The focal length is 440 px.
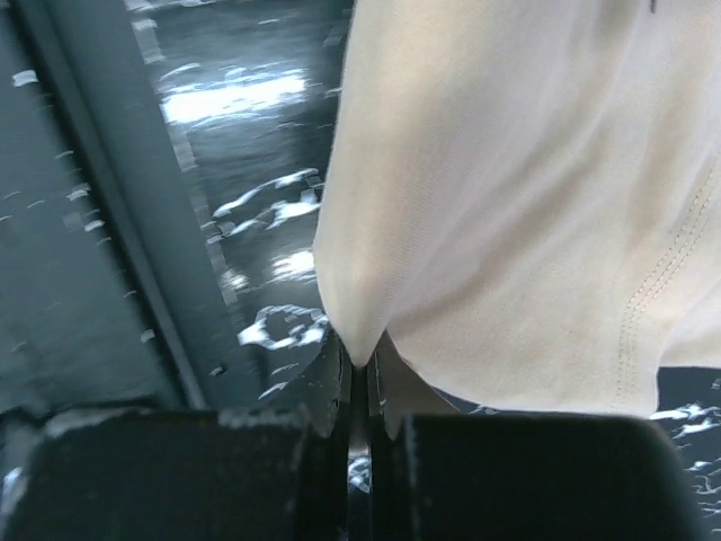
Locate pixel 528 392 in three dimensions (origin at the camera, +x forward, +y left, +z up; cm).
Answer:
(21.5, -8.0, -5.8)

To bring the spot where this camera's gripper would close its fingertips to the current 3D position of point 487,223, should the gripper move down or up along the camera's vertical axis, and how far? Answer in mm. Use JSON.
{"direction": "up", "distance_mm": 40}

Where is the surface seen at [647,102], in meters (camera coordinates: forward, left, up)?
(0.168, -0.109, 0.067)

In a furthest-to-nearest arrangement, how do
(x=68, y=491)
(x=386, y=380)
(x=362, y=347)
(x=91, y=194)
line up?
(x=91, y=194) → (x=362, y=347) → (x=386, y=380) → (x=68, y=491)

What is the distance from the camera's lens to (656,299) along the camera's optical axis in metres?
0.208

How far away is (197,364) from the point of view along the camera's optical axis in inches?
8.81

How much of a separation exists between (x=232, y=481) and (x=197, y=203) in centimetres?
16.9

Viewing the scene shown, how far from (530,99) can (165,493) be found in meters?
0.157

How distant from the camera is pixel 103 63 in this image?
0.158 meters

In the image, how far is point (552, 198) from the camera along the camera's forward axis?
179 mm

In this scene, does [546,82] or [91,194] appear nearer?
[546,82]

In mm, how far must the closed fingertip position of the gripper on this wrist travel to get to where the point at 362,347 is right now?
35

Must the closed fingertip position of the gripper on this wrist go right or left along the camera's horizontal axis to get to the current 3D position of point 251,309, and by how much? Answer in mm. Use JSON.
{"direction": "left", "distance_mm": 51}

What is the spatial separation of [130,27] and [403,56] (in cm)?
10.1

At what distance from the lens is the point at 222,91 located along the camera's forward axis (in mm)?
163

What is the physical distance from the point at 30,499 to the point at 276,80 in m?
0.159

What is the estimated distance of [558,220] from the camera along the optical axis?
18.4 cm

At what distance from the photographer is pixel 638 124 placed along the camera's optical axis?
172 mm

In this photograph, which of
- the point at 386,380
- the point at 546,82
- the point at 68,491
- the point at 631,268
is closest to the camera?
the point at 68,491

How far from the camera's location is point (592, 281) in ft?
0.664

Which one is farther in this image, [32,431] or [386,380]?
[32,431]

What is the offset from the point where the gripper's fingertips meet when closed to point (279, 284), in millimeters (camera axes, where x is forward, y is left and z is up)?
(53, 37, 15)

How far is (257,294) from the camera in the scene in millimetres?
204

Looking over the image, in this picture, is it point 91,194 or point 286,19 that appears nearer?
point 286,19

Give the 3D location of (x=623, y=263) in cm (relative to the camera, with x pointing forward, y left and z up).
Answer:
(20.1, -11.9, 0.6)

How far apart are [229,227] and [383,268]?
9.4cm

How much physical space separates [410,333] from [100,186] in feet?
0.465
